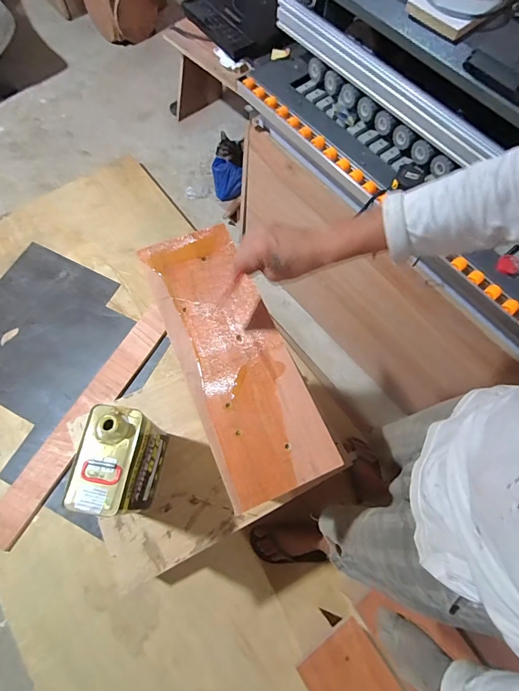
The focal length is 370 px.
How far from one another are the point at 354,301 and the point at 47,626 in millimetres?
1342

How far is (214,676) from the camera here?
1042 mm

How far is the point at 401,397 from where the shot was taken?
129.6 cm

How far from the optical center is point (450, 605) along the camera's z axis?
445 millimetres

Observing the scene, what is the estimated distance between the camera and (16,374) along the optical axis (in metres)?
1.358

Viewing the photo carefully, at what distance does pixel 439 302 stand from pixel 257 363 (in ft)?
1.958

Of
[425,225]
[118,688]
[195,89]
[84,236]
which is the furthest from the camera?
[195,89]

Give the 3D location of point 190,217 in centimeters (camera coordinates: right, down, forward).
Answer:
(-32.4, -59.9, 171.6)

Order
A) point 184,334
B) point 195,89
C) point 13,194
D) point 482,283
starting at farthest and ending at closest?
1. point 195,89
2. point 13,194
3. point 482,283
4. point 184,334

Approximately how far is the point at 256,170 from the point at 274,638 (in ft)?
4.761

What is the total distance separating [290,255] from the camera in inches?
18.21

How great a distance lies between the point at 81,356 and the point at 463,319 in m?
1.286

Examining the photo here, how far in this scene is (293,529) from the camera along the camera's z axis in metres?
1.117

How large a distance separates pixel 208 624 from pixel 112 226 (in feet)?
5.029

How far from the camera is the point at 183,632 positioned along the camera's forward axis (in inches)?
42.54

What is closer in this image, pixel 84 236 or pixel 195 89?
pixel 84 236

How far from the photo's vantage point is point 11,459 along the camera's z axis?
1.243 meters

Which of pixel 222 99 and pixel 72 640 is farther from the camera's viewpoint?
pixel 222 99

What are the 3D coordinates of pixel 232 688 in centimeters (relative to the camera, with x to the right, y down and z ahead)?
(-7.6, 96.6, 103.6)

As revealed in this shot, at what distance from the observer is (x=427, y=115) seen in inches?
31.21

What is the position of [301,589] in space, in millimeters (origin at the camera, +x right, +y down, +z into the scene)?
(127, 737, 1108)

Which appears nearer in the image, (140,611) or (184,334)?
(184,334)

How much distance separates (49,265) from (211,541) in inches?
51.75
